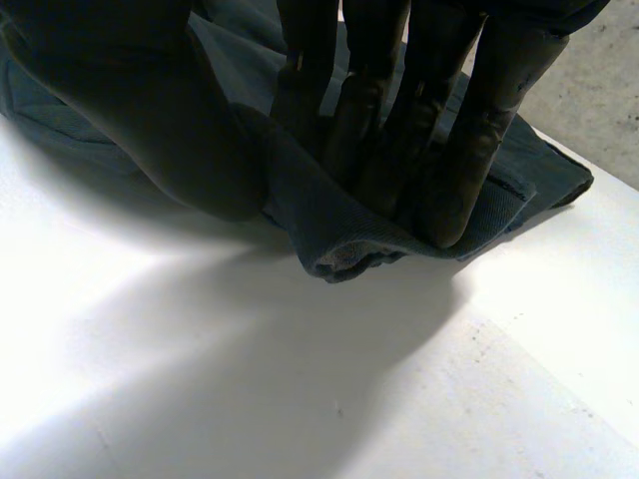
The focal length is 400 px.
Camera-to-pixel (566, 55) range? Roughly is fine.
583 mm.
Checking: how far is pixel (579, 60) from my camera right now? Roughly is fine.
574 mm.
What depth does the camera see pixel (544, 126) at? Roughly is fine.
625 mm.
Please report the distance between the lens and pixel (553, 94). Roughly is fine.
606 mm.
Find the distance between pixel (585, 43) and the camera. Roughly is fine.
564 mm.
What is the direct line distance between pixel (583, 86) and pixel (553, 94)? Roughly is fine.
39 mm.
